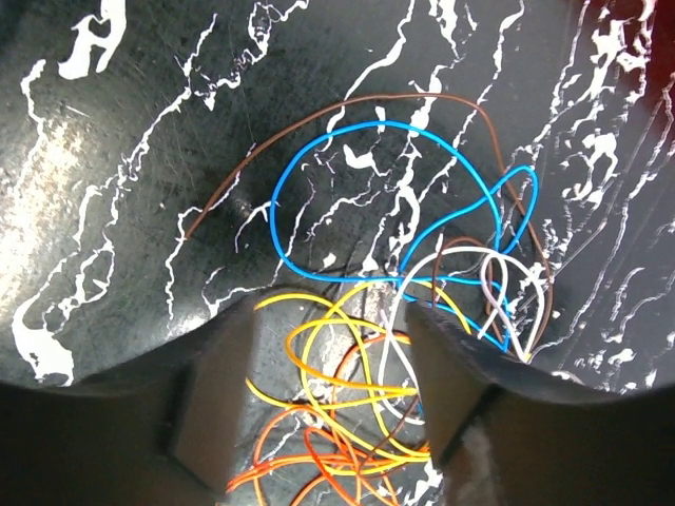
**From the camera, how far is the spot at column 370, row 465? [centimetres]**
It's about 22.9cm away.

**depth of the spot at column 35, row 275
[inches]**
Its depth is about 6.0in.

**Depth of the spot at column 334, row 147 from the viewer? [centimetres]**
Looks like 18.0cm.

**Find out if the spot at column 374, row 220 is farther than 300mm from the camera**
no

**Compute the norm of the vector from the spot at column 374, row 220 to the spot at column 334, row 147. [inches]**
Roughly 1.5in in a straight line.

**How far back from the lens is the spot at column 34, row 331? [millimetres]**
Roughly 157mm.

